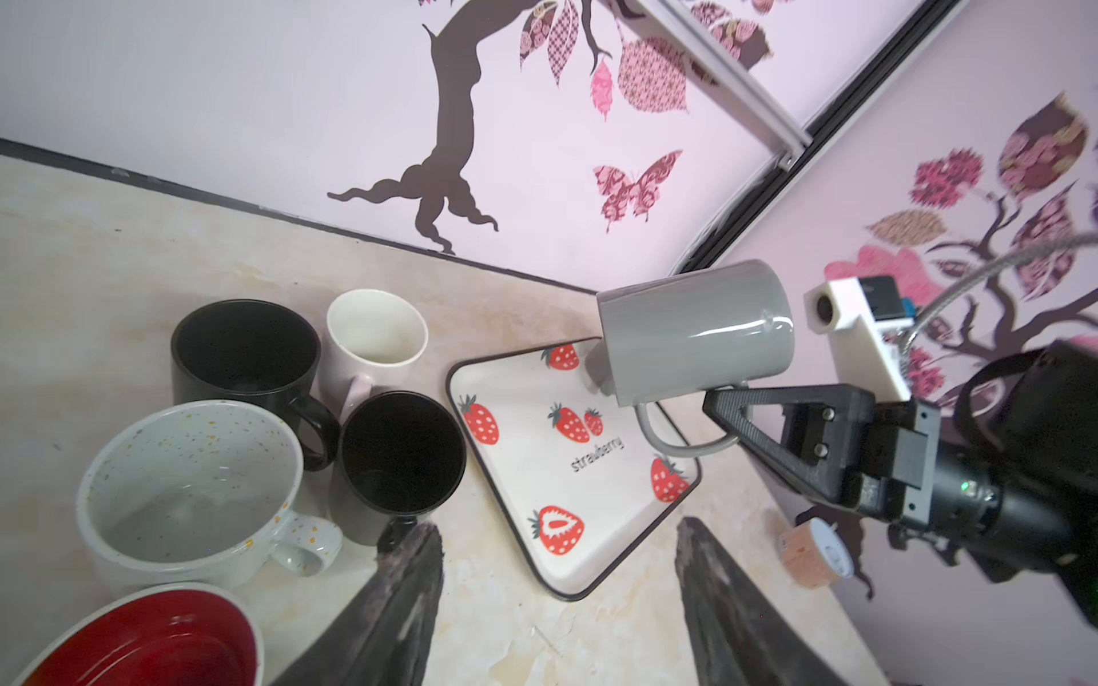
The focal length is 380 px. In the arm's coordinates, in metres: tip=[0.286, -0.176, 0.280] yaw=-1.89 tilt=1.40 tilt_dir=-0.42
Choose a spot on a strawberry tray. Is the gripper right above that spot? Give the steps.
Strawberry tray: at (516, 475)
Where the gripper would land: below the picture
Offset right in the picture ≈ 0.109 m
Offset up in the picture ≈ 0.196 m
Picture right, in the arm's axes = (cos(yaw), sin(yaw)) = (cos(-1.89), sin(-1.89)) = (-0.314, -0.949)
Picture up, in the arm's axes = (-sin(yaw), cos(yaw)) = (0.949, -0.314)
Move = offset right × picture right + offset up × picture up = 0.109 × (-0.314, -0.949) + 0.196 × (0.949, -0.314) = (0.152, -0.165) m
Goal = tip + move = (0.286, -0.176) + (0.152, -0.165) = (0.438, -0.341) m
Length of the move = √(0.152² + (-0.165)²) = 0.224 m
Lined up (within 0.02 m)? 0.224 ≥ 0.02, so no
